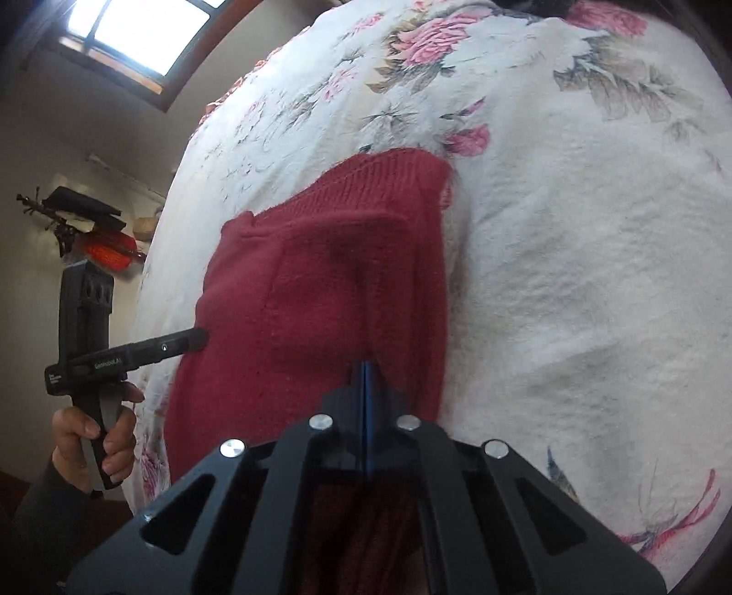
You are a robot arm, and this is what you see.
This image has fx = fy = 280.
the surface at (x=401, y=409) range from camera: 8.6 centimeters.
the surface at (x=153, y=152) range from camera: 158.6 centimeters.
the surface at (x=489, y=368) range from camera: 10.0 centimeters.
